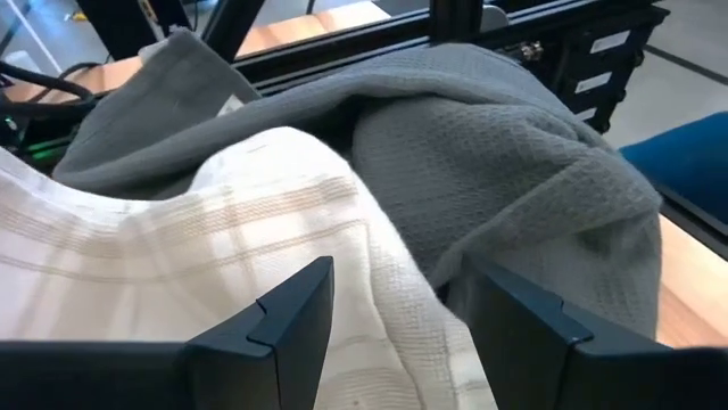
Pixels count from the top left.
> how much do i slide the jaws over and up or down so they're lined up on the cloth near (494, 177)
No need to be exact. Tell me briefly.
Roughly 4cm to the right and 2cm up.
> Along the hand's own axes, what displacement gets it to the tag near (610, 41)? No need to be exact. Tell me briefly.
23cm to the right, 9cm up and 30cm forward in the gripper frame.
> If I'm looking through this camera, how far away is the cloth near (494, 177)? No need to be exact. Tell me briefly.
I'd say 14cm.
